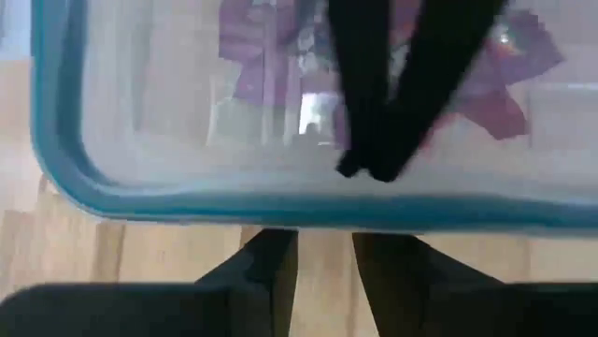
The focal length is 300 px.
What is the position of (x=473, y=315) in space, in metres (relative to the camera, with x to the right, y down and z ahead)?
(0.026, 0.022, 0.046)

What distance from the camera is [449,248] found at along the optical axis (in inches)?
5.66

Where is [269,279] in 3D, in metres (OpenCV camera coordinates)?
(-0.006, 0.021, 0.059)

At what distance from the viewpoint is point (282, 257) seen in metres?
0.07

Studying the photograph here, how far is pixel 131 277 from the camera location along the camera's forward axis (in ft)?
0.55

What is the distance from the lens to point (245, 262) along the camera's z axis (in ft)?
0.21

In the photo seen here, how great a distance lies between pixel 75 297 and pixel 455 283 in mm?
60

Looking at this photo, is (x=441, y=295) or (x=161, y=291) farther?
(x=441, y=295)

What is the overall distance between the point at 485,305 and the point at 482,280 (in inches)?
0.74

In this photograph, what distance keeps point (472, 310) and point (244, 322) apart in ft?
0.11

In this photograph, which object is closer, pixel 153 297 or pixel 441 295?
pixel 153 297

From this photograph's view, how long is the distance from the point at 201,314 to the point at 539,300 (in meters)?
0.04

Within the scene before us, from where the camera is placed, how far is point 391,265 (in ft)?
0.24

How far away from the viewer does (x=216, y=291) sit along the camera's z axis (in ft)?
0.11

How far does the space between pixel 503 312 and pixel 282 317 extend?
46mm

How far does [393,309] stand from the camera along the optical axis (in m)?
0.07

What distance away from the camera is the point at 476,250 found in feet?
0.47

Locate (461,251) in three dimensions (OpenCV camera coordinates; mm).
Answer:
(76, 38, 143)

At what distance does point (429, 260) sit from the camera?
67 mm

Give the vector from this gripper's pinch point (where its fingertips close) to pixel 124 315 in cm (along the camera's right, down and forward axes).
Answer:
(-3.1, -0.3, -7.5)

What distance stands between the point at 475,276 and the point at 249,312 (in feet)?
0.15

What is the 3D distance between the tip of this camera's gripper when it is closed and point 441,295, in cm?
5.8
